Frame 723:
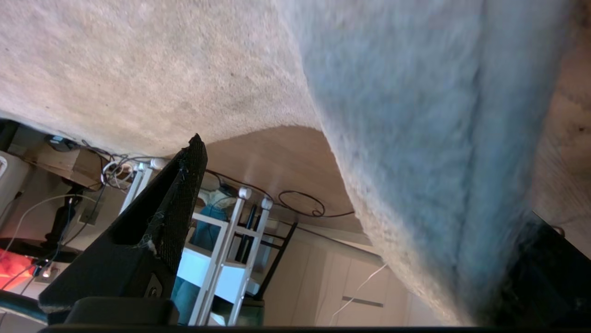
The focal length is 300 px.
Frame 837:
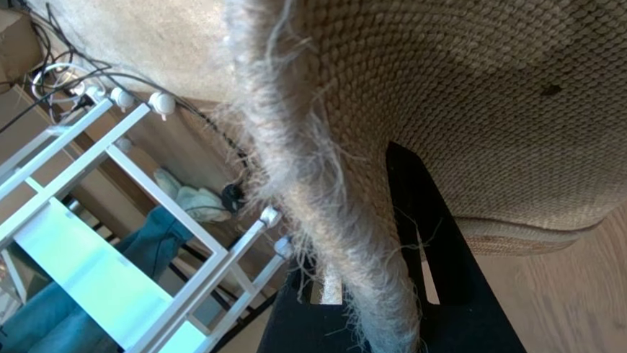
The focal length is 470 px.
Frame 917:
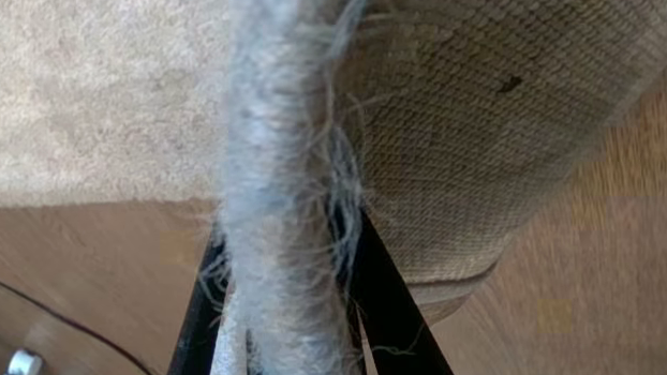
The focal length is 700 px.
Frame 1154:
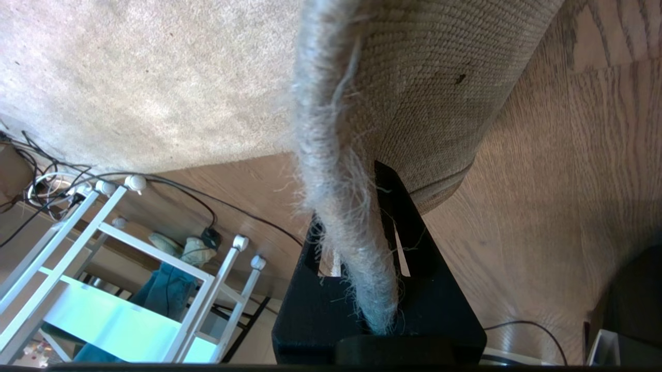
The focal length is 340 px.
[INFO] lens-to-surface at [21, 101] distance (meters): 0.707
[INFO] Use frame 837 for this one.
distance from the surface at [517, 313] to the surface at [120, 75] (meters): 0.855
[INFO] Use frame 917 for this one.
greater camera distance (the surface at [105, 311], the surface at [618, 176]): surface at [105, 311]
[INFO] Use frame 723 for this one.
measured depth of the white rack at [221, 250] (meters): 1.079
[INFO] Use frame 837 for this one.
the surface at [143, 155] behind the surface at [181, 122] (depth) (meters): 0.500
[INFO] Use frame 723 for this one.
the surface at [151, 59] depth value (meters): 0.354
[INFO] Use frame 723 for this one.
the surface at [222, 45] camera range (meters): 0.293
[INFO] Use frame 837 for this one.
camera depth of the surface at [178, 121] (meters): 1.021
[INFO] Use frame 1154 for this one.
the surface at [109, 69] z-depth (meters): 0.505
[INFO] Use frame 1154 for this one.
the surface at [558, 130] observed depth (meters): 0.346
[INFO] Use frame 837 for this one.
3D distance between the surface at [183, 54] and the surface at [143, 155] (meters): 0.882
